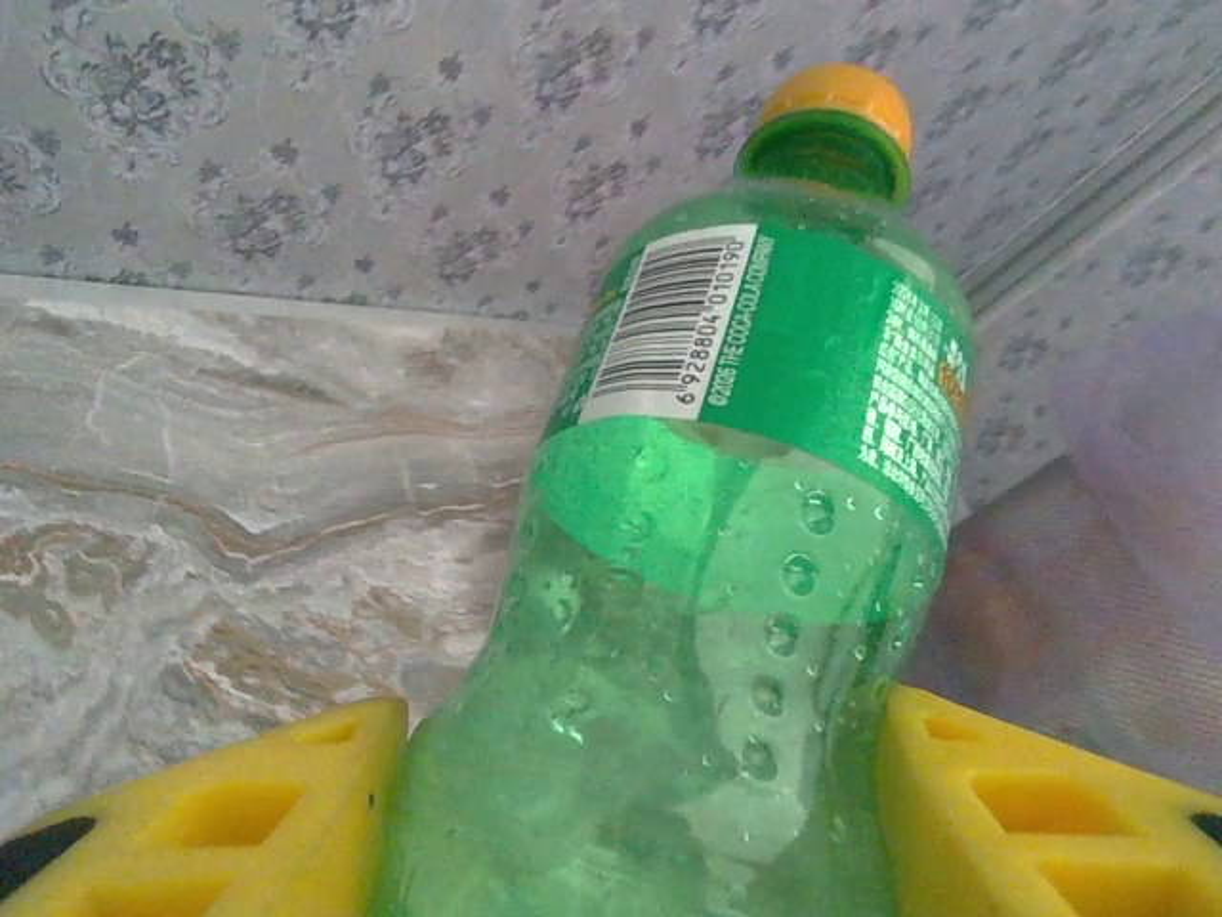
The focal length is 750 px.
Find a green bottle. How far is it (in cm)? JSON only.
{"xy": [652, 749], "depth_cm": 7.0}
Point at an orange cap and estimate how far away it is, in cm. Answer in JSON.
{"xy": [846, 86], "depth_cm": 13.0}
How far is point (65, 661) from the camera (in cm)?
26.4
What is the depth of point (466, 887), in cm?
6.6
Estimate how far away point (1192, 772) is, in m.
0.317
